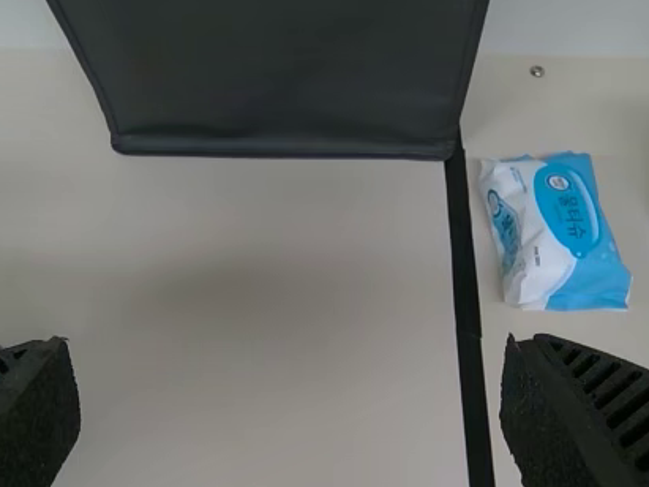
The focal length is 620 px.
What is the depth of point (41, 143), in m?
0.540
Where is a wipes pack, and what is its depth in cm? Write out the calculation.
Position in the image: (556, 244)
Edge pixels: (539, 161), (572, 309)
Apparent size = sqrt((572 - 539)**2 + (309 - 161)**2) = 152 px
Actual size ~ 11.5 cm
Distance from the camera = focal length * actual size / apparent size = 620 * 11.5 / 152 = 46.9 cm
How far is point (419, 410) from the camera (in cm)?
44.5
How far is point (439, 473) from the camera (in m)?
0.426
